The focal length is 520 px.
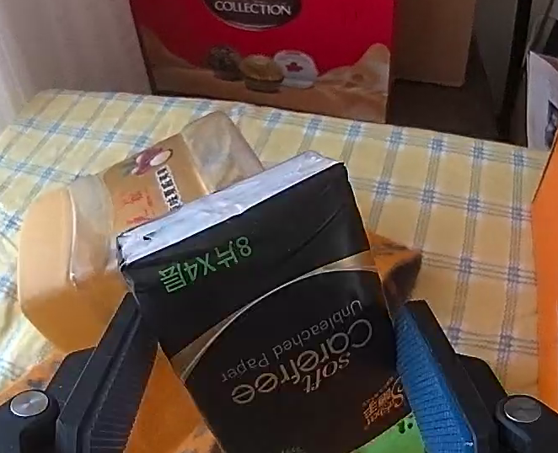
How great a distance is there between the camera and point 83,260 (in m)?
0.21

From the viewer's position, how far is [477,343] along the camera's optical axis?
252 mm

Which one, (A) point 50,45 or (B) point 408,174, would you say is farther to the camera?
(A) point 50,45

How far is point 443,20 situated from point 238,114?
14.13 inches

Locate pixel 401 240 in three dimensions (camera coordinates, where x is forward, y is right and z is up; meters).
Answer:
(0.297, 0.071, -0.009)

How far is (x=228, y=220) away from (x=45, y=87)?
1.515 feet

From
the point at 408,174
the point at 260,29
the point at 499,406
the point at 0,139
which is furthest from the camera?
the point at 260,29

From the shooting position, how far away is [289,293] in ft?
0.35

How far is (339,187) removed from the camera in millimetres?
108

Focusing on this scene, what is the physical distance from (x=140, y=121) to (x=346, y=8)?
0.886 ft

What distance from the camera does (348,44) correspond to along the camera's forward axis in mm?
550

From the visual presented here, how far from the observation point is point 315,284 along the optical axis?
10.8cm

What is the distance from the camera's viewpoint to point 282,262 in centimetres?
10.4

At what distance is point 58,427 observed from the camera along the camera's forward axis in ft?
0.25

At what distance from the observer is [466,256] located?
28.6 cm

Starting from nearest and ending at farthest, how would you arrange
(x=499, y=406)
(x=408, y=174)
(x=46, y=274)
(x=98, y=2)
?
(x=499, y=406) → (x=46, y=274) → (x=408, y=174) → (x=98, y=2)

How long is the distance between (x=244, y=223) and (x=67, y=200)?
177mm

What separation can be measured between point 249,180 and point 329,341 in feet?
0.13

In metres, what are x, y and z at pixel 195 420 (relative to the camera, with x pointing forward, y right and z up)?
(0.228, -0.038, -0.091)

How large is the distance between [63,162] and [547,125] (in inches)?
19.90

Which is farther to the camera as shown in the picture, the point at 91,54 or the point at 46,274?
the point at 91,54

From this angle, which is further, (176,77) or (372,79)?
(176,77)

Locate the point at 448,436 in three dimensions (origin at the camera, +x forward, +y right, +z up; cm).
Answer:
(8.2, 2.9, -3.7)
